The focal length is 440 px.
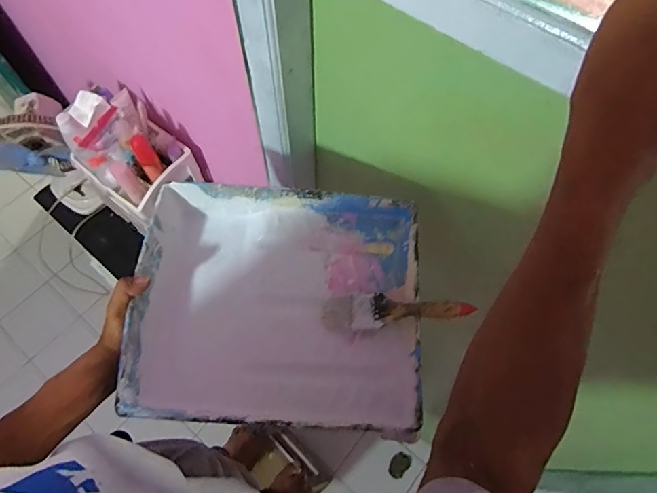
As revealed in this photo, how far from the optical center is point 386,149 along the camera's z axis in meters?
0.69

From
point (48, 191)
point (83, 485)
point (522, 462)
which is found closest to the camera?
point (522, 462)

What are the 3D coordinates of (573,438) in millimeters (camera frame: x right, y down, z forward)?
(611, 479, 1101)

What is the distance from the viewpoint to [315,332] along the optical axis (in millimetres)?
555

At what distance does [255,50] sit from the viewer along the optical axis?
562mm

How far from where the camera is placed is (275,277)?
1.944 feet

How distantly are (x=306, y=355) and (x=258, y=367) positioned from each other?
0.06m

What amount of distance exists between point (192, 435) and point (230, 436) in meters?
0.06

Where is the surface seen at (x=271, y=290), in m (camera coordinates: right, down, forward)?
(-0.075, 0.058, 0.587)

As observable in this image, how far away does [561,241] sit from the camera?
241 mm

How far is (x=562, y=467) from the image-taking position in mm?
1117

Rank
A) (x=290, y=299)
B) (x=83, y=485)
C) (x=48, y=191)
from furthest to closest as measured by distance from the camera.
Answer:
(x=48, y=191)
(x=290, y=299)
(x=83, y=485)

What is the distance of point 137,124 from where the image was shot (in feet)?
3.19

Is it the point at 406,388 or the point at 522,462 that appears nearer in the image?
the point at 522,462

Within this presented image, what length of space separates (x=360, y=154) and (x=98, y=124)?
54.0 cm

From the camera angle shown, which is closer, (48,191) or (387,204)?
(387,204)

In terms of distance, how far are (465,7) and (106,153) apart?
32.54 inches

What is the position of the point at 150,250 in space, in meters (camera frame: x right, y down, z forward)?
(-0.228, 0.005, 0.564)

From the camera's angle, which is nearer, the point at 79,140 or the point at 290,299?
the point at 290,299

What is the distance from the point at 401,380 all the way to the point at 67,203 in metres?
1.09

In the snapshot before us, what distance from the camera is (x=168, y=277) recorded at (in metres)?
0.61

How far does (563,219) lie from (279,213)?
0.43 m

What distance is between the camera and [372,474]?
1.557 feet
